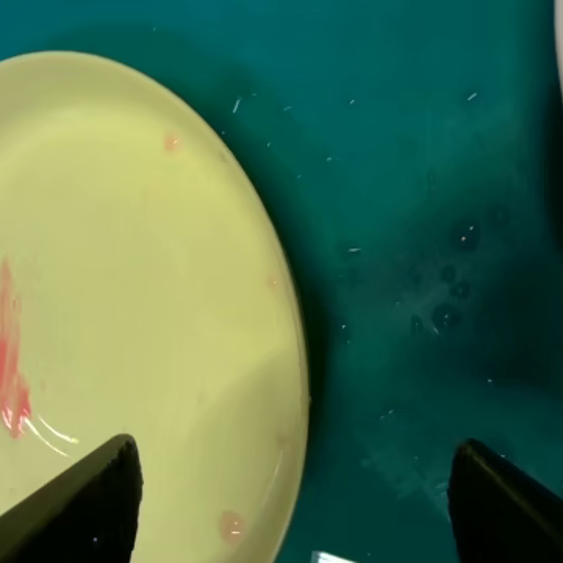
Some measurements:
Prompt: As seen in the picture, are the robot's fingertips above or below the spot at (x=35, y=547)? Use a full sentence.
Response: In the picture, the robot's fingertips are above the spot at (x=35, y=547).

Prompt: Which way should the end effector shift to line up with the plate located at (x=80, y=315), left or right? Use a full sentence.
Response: Relative to the end effector, the plate located at (x=80, y=315) falls on the left.

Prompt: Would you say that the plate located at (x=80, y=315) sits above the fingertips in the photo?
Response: Yes.

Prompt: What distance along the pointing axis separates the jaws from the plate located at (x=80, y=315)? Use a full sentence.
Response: Measured along the approach axis, the fingertips are short of the plate located at (x=80, y=315) by 8cm.

